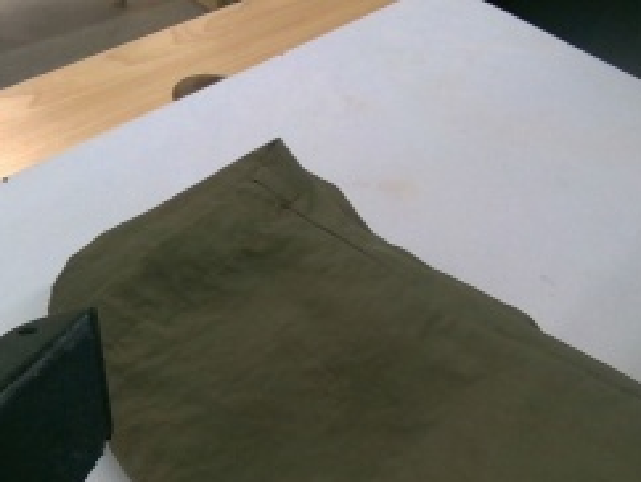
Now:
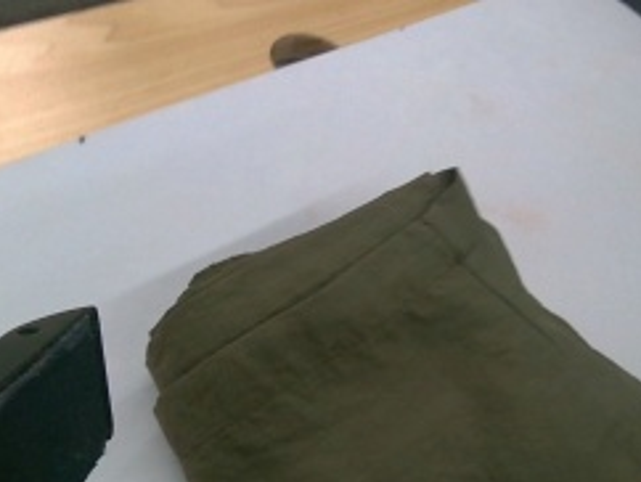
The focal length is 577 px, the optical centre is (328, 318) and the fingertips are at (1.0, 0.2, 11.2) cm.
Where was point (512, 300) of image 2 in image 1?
[335, 230]
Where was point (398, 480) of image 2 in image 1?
[247, 377]
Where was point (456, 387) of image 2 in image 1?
[292, 302]
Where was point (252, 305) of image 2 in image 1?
[115, 260]
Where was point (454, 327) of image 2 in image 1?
[284, 255]
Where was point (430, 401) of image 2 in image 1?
[269, 315]
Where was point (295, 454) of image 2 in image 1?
[157, 365]
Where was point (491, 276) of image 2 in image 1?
[316, 215]
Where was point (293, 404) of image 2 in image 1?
[153, 328]
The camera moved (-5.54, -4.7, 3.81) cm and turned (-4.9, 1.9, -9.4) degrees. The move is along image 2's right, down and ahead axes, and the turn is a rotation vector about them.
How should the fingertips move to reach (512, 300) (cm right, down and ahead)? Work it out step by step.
In image 1: (335, 230)
Lens distortion: small
With the camera's turn undone = (335, 230) rotated by (4.9, -1.9, 9.4) degrees = (334, 180)
Disparity in x = 334 - 512 = -178 px
Pixels from centre = 334 - 328 = 6 px
Depth = (focal length · move right - pixels from centre · move ahead) / disparity = (577 · (-5.54) - 6 · 3.81) / (-178) = (-3196.58 - 22.86) / (-178) = -3219.44 / (-178) = 18.1 cm
Right of the camera = (x - centre x) · depth / focal length = (512 - 328) · 18.1 / 577 = 5.8 cm
Down from the camera = (y - centre y) · depth / focal length = (300 - 318) · 18.1 / 577 = -0.6 cm
From the fingertips = (right, down, depth) - fingertips = (5.8, -0.6, 18.1) - (1.0, 0.2, 11.2) = (4.8, -0.8, 6.9) cm
Would the fingertips close on that exact spot? no
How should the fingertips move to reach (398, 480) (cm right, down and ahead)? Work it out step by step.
In image 1: (247, 377)
Lens distortion: small
With the camera's turn undone = (247, 377) rotated by (4.9, -1.9, 9.4) degrees = (223, 312)
Disparity in x = 223 - 398 = -175 px
Pixels from centre = 223 - 328 = -105 px
Depth = (focal length · move right - pixels from centre · move ahead) / disparity = (577 · (-5.54) - (-105) · 3.81) / (-175) = (-3196.58 - (-400.05)) / (-175) = -2796.53 / (-175) = 16.0 cm
Right of the camera = (x - centre x) · depth / focal length = (398 - 328) · 16.0 / 577 = 1.9 cm
Down from the camera = (y - centre y) · depth / focal length = (480 - 318) · 16.0 / 577 = 4.5 cm
From the fingertips = (right, down, depth) - fingertips = (1.9, 4.5, 16.0) - (1.0, 0.2, 11.2) = (0.9, 4.3, 4.8) cm
Would the fingertips close on that exact spot? no
